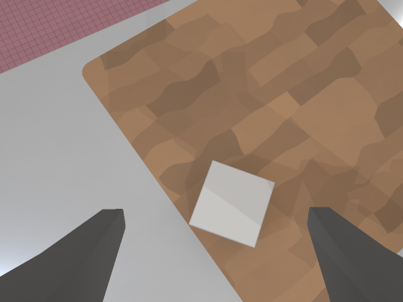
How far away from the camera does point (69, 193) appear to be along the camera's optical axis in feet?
0.959

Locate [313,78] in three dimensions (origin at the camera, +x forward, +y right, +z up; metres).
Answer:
(0.320, 0.115, 0.074)

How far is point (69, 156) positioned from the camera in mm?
301

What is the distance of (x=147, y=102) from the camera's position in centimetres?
31.3

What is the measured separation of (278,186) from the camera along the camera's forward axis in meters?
0.292

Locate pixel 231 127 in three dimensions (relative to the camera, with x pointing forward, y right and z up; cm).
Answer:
(30.7, 2.9, 2.3)

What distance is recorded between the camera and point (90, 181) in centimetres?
29.5

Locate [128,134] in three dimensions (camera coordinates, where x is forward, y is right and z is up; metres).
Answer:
(0.305, -0.066, 0.015)

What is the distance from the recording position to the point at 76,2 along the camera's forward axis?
1217 millimetres

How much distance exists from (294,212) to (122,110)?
18.6 cm

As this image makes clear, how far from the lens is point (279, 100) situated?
1.029 ft

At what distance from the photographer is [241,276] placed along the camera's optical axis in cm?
27.3

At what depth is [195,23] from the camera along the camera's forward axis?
0.335 m
